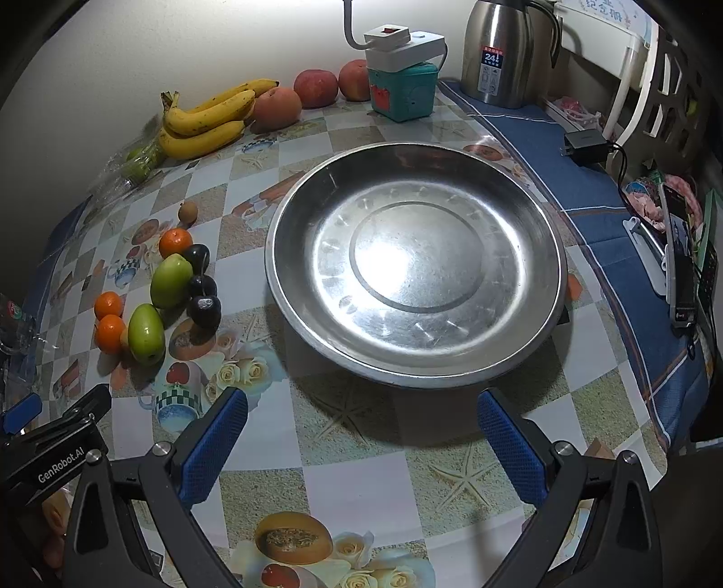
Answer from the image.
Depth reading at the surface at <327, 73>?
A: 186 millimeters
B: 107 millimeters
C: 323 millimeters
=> C
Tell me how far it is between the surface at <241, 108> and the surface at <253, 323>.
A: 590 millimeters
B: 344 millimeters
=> B
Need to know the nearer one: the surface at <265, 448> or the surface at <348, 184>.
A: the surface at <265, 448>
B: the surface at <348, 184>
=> A
